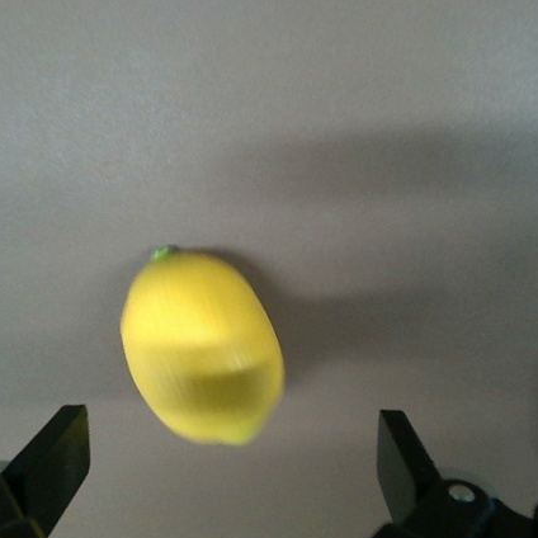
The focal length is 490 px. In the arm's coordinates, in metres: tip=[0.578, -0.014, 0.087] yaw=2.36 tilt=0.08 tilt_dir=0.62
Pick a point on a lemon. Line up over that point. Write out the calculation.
Lemon: at (201, 343)
Where the gripper would land: (241, 380)
Offset right in the picture ≈ -0.015 m
Offset up in the picture ≈ 0.017 m
Picture right, in the arm's axes = (cos(yaw), sin(yaw)) = (cos(2.36), sin(2.36)) = (-0.710, 0.704)
Picture up, in the arm's axes = (-sin(yaw), cos(yaw)) = (-0.704, -0.710)
Move = offset right × picture right + offset up × picture up = -0.015 × (-0.710, 0.704) + 0.017 × (-0.704, -0.710) = (-0.001, -0.023) m
Target = tip + move = (0.578, -0.014) + (-0.001, -0.023) = (0.577, -0.037) m
Distance to move = √((-0.001)² + (-0.023)²) = 0.023 m
Lined up before moving (within 0.02 m)? 0.023 ≥ 0.02, so no
